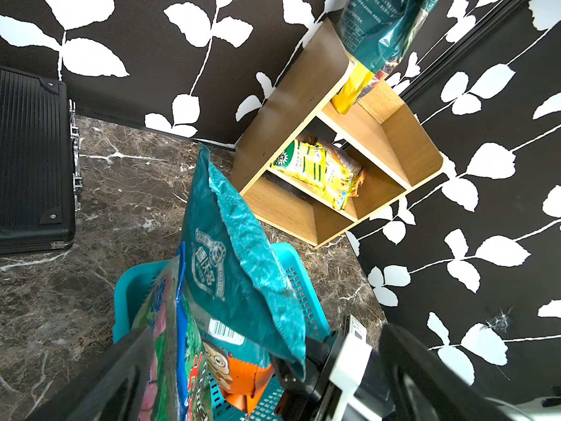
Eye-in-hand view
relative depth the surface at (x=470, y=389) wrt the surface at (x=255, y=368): -22.2 centimeters
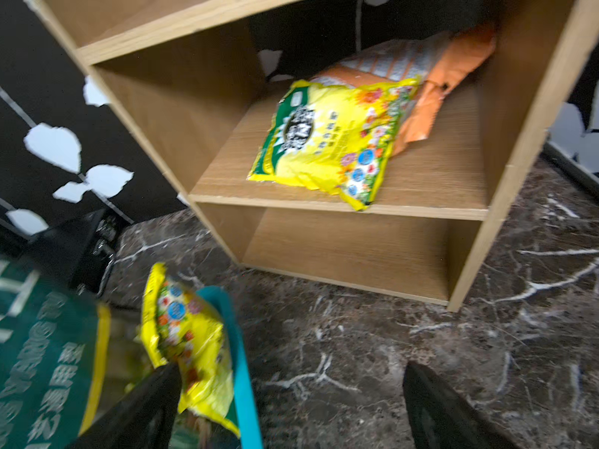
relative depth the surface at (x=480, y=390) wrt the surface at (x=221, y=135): -8.1 centimeters
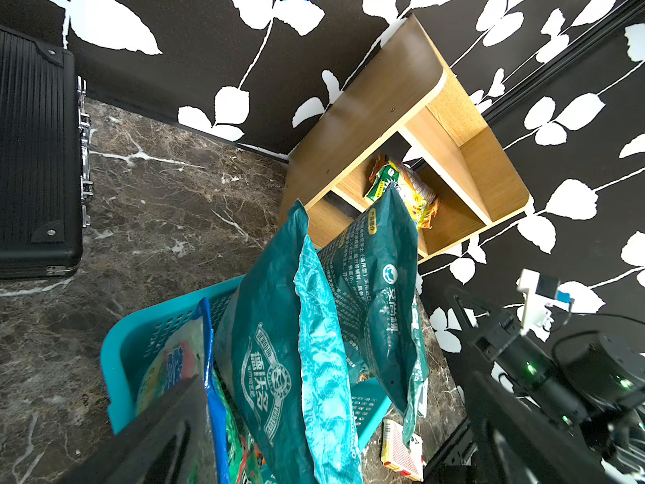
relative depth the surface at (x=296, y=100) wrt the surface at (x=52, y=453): 31.6 centimeters
